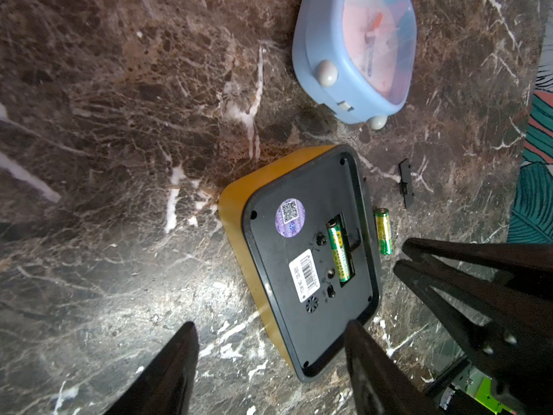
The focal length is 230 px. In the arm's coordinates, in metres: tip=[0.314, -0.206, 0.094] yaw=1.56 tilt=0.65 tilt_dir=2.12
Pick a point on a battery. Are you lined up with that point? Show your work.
Battery: pixel (382, 218)
Spot straight below the gripper: (207, 265)
Error right in the image ≈ 0.181 m
Error up in the image ≈ 0.012 m
Image right, in the arm's axes = (cos(yaw), sin(yaw)) = (cos(1.56), sin(1.56)) = (0.011, 1.000)
Image up, in the arm's axes = (-sin(yaw), cos(yaw)) = (-1.000, 0.011)
Move = error right × image right + error up × image up = 0.181 × (0.011, 1.000) + 0.012 × (-1.000, 0.011) = (-0.010, 0.181) m
Target = tip + move = (0.314, -0.206) + (-0.010, 0.181) = (0.304, -0.025) m
Length of the move = √((-0.010)² + 0.181²) = 0.181 m
Lined up (within 0.02 m)? 0.181 ≥ 0.02, so no
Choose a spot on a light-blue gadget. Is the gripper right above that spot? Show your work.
Light-blue gadget: pixel (334, 81)
Spot straight below the gripper: (207, 265)
Error right in the image ≈ 0.068 m
Error up in the image ≈ 0.111 m
Image right, in the arm's axes = (cos(yaw), sin(yaw)) = (cos(1.56), sin(1.56)) = (0.011, 1.000)
Image up, in the arm's axes = (-sin(yaw), cos(yaw)) = (-1.000, 0.011)
Move = error right × image right + error up × image up = 0.068 × (0.011, 1.000) + 0.111 × (-1.000, 0.011) = (-0.110, 0.069) m
Target = tip + move = (0.314, -0.206) + (-0.110, 0.069) = (0.204, -0.137) m
Length of the move = √((-0.110)² + 0.069²) = 0.130 m
Lined up (within 0.02 m)? 0.130 ≥ 0.02, so no
